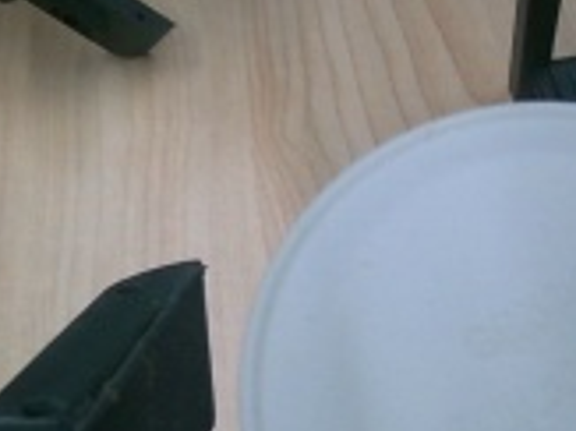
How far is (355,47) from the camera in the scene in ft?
0.93

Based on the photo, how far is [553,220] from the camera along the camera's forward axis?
79 mm

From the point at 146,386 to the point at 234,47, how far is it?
22.8cm

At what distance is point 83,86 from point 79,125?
18 mm

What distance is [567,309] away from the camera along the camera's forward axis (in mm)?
75

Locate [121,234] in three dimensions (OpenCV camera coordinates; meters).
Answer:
(-0.052, 0.007, 0.259)

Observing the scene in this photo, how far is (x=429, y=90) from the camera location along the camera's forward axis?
269mm

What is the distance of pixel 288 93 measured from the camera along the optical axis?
0.28 metres

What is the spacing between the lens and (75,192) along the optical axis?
270 mm

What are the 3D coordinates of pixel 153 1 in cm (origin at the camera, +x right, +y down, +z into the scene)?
(-5.0, -8.2, 31.3)

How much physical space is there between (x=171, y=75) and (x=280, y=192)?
68 mm

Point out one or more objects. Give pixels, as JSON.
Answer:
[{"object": "white lid", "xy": [570, 386]}]

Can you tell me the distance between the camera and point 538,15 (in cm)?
23.5

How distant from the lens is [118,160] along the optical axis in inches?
10.80
